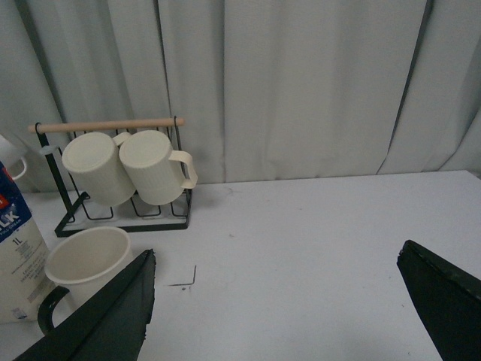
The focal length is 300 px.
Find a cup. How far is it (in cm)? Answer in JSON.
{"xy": [151, 162], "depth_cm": 41.4}
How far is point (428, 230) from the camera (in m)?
0.502
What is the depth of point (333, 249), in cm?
46.9
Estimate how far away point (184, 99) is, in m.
0.516
